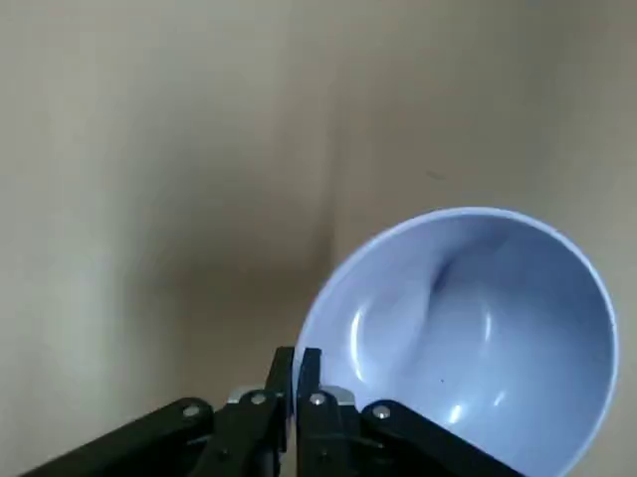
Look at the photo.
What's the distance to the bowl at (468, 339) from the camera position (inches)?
7.0 in
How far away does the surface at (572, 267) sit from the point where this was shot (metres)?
0.146 m
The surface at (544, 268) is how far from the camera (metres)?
0.154 m
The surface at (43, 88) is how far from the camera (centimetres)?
22.3 cm
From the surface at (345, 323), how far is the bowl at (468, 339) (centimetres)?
5.9 cm
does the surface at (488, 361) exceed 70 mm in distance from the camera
yes
